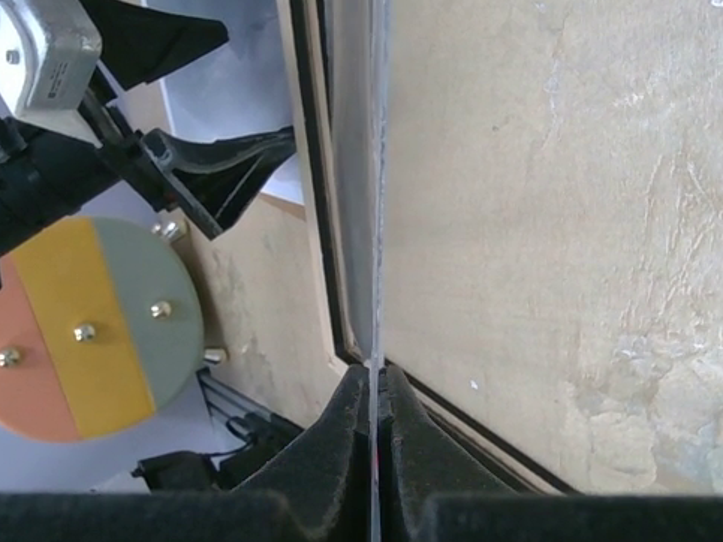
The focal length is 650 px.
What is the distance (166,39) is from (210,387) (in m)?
0.568

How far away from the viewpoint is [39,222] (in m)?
0.366

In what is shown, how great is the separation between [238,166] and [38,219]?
11.3 cm

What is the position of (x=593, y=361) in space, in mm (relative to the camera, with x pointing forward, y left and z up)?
(264, -96, -38)

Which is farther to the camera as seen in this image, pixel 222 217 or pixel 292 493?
pixel 222 217

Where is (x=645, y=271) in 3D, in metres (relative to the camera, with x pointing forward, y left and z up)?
(0.230, -0.102, 0.000)

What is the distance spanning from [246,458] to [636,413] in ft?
1.481

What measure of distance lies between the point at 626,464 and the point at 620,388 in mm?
36

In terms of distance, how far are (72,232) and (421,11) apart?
0.494 metres

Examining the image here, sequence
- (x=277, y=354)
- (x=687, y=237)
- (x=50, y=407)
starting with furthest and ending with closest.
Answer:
(x=50, y=407) → (x=277, y=354) → (x=687, y=237)

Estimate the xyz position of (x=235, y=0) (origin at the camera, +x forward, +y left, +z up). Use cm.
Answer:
(44.4, 8.3, 17.9)

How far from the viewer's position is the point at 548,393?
294mm

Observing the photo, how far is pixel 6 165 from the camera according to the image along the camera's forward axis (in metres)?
0.347

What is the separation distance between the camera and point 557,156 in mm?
250

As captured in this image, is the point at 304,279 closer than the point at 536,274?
No

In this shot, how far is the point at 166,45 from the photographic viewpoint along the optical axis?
41.3cm

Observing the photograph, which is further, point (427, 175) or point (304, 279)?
point (304, 279)

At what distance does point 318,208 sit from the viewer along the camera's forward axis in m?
0.414

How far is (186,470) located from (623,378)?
450 mm

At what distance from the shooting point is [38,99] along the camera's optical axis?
284mm

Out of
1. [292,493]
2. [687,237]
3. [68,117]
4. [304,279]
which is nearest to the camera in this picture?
[292,493]

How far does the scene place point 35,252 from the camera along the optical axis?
2.129 feet

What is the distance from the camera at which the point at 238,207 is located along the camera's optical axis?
398mm
